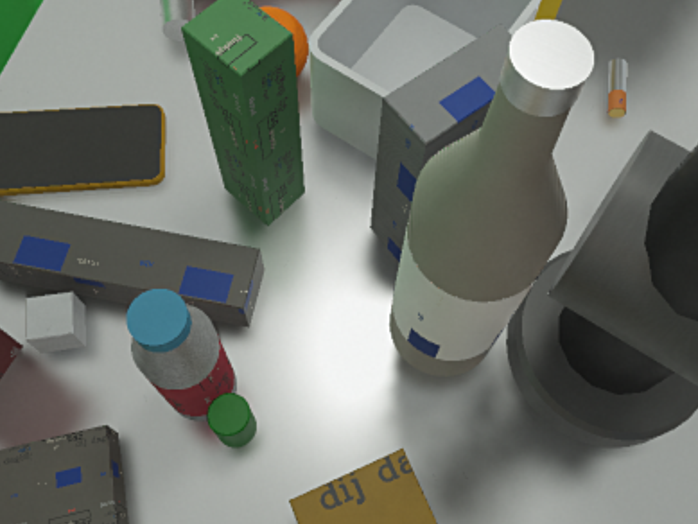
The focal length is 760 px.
Could you estimate how far the bin at (x=408, y=26) is from the camera?
640 mm.
Depth reading at the box at (x=113, y=259)?
514 mm.
quick q: the bottle at (x=488, y=209) farther from cam than the battery at (x=618, y=88)?
No.
Which one's further back, pixel (x=244, y=139) or pixel (x=445, y=29)?
Pixel (x=445, y=29).
Estimate how far from the lens pixel (x=200, y=284) is.
508 mm.
I want the one farther from the camera, pixel (x=427, y=54) or pixel (x=411, y=187).
Pixel (x=427, y=54).
If I'm looking through this camera, how far away is pixel (x=532, y=350)?
498 mm.
